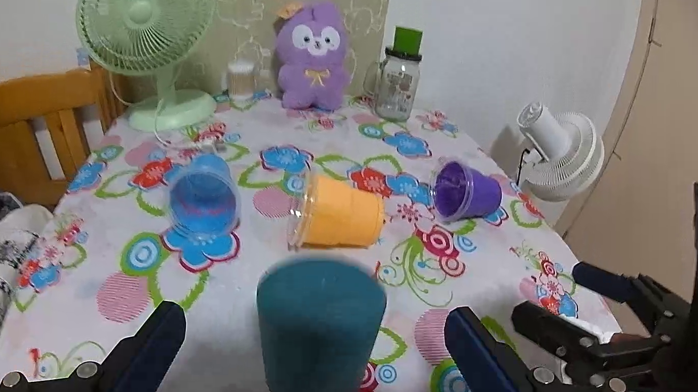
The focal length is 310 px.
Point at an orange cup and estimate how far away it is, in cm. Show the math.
Position in the image: (333, 214)
Opposite edges: (327, 246), (348, 183)
Span in pixels = √((348 − 327)² + (246 − 183)²) = 66 px
Physical span ≈ 6.2 cm
Distance = focal length × physical span ÷ span in pixels = 310 × 6.2 ÷ 66 = 29.1 cm
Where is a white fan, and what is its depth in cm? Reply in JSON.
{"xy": [568, 159], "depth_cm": 61.6}
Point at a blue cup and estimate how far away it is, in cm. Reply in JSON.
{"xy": [203, 196], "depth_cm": 31.2}
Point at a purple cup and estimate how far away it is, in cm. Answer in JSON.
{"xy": [466, 196], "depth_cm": 32.2}
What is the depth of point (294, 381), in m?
0.15
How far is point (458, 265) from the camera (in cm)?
31.1
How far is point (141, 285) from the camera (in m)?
0.26
